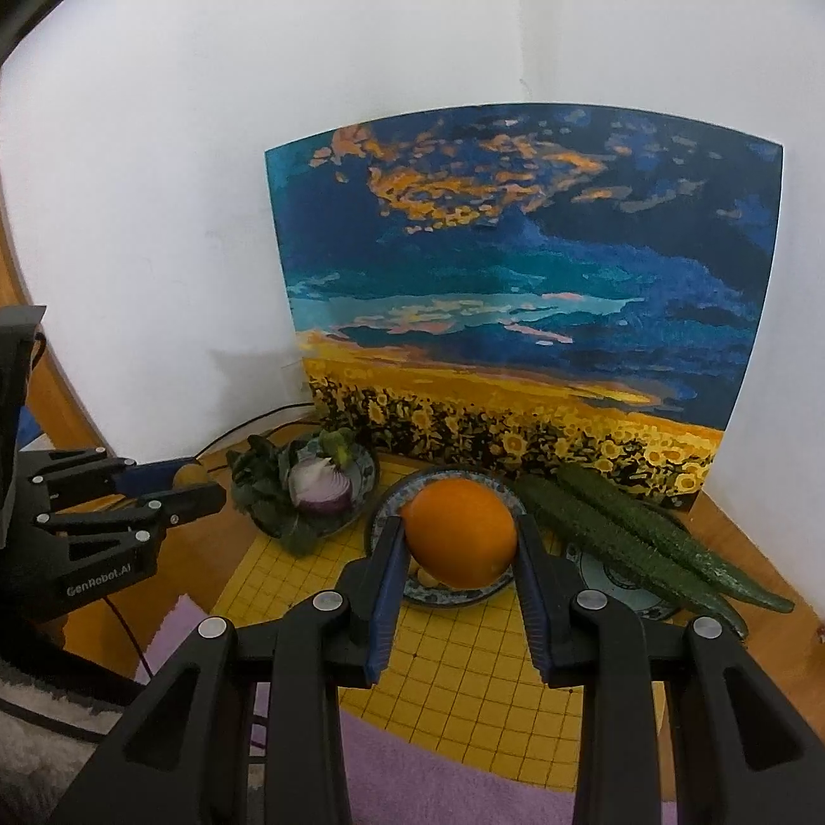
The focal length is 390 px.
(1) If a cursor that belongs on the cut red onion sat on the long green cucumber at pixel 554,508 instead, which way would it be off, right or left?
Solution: right
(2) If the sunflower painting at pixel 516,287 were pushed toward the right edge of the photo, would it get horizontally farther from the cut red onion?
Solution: yes
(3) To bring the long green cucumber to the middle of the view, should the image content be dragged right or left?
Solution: left
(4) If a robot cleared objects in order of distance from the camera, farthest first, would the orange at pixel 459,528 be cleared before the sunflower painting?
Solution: no
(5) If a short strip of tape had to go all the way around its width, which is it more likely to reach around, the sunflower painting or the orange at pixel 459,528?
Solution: the orange
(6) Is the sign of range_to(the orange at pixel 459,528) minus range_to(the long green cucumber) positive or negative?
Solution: negative
